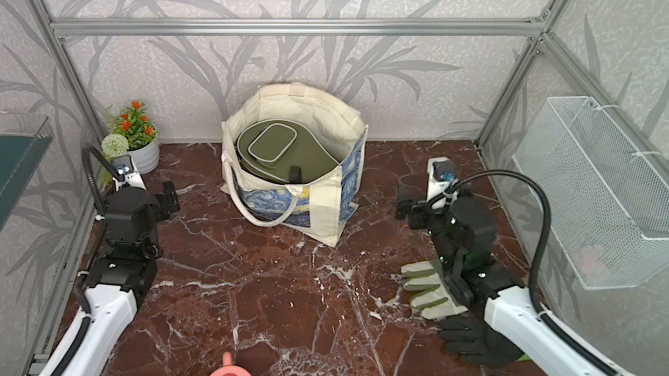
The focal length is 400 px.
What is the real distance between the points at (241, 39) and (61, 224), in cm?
67.8
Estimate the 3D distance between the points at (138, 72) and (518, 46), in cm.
100.5
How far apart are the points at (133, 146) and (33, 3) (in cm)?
39.4
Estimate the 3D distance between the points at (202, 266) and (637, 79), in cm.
97.7
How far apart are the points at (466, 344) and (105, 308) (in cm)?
72.1
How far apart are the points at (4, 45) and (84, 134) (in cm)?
37.6
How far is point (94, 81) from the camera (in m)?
1.094
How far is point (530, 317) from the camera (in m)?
0.523
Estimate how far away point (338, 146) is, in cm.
101.1
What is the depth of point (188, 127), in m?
1.241
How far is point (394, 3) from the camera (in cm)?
94.7
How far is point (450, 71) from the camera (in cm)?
109.2
